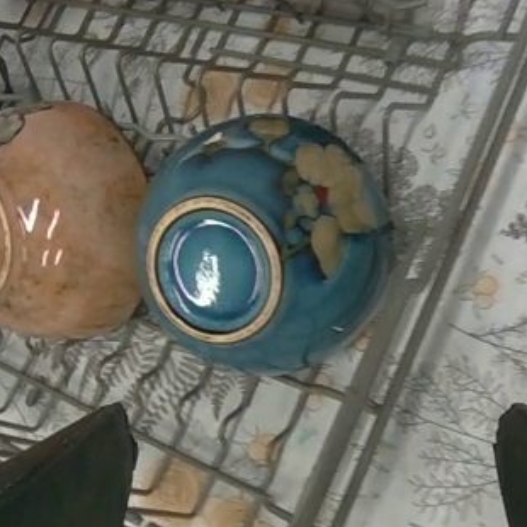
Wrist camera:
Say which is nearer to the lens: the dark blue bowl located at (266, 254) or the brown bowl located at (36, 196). dark blue bowl
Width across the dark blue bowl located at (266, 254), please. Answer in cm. 11.0
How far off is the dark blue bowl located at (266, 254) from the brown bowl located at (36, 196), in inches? 5.0
